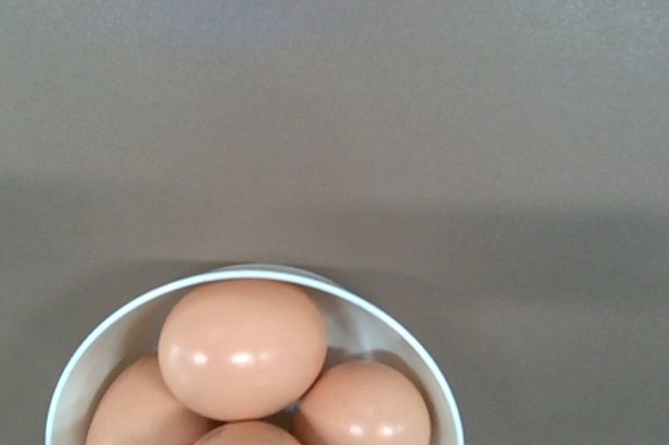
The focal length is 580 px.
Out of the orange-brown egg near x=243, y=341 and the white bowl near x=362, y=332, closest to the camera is the orange-brown egg.
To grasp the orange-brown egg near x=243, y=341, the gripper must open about 5 cm.
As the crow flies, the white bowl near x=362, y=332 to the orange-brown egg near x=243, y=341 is 5 cm.
